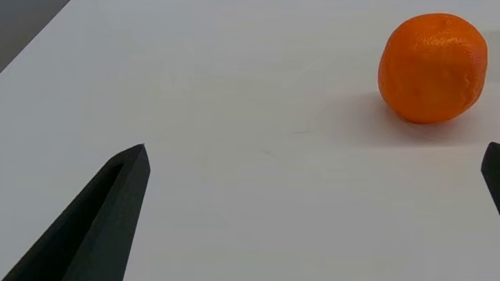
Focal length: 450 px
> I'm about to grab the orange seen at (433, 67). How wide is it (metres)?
My estimate is 0.071 metres.
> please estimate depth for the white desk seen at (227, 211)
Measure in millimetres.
274 millimetres.
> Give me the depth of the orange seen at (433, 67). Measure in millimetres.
290 millimetres.
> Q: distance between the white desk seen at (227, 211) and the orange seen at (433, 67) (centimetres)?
Best guess: 16.2 centimetres.
